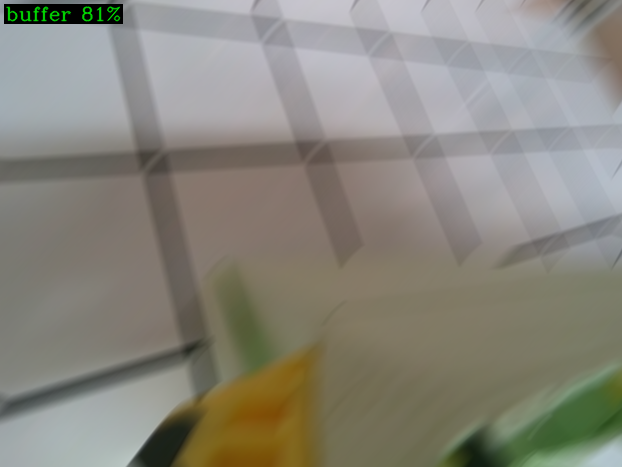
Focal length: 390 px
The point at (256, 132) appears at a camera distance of 23.6 centimetres.
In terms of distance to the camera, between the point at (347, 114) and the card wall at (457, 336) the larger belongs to the point at (347, 114).
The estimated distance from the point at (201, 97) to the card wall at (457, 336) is 20.6 centimetres.
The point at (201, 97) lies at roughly 22.8 centimetres from the camera.
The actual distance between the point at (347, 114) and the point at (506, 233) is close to 15.8 centimetres.
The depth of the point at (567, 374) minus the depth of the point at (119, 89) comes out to -14.6 centimetres.
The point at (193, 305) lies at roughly 18.4 centimetres from the camera.
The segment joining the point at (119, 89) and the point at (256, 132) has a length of 7.8 centimetres.
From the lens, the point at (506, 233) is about 30.5 centimetres away.
